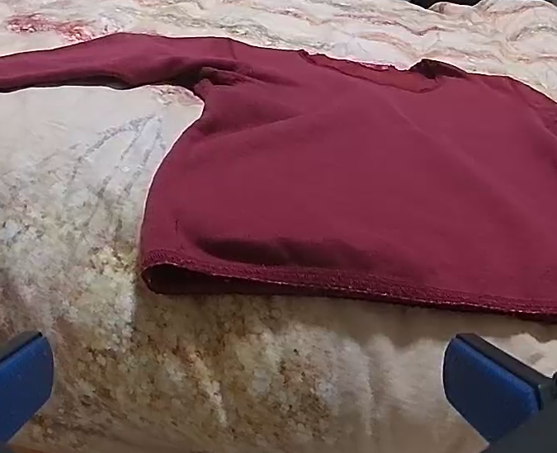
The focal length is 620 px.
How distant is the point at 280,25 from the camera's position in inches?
38.38

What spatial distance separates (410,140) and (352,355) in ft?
0.706

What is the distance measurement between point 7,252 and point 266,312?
0.149 metres

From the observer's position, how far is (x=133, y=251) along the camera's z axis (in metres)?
0.336

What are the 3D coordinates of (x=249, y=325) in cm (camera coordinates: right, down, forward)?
(-1.4, 5.0, 31.0)

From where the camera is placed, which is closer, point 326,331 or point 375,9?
point 326,331

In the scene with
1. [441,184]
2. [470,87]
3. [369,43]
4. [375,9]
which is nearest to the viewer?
[441,184]

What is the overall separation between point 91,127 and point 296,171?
149 mm

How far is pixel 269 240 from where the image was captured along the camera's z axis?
1.046 feet

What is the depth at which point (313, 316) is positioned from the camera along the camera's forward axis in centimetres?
31.0

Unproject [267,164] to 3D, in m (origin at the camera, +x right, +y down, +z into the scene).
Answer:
(-0.007, -0.040, 0.396)

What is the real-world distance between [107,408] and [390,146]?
0.892ft

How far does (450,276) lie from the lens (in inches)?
12.65

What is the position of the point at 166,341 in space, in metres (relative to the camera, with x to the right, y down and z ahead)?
(-0.057, 0.059, 0.309)

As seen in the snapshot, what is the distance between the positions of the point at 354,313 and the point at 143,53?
0.359 meters

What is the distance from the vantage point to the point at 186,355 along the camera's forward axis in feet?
1.006

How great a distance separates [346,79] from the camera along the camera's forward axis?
0.657 meters

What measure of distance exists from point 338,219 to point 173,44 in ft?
1.201

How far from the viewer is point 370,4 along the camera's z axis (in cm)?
151.8

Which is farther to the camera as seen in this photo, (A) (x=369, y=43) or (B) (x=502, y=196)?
(A) (x=369, y=43)

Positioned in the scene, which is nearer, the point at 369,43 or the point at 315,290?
the point at 315,290

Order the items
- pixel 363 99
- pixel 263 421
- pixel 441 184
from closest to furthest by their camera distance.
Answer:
pixel 263 421, pixel 441 184, pixel 363 99

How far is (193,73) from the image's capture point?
56.3 cm
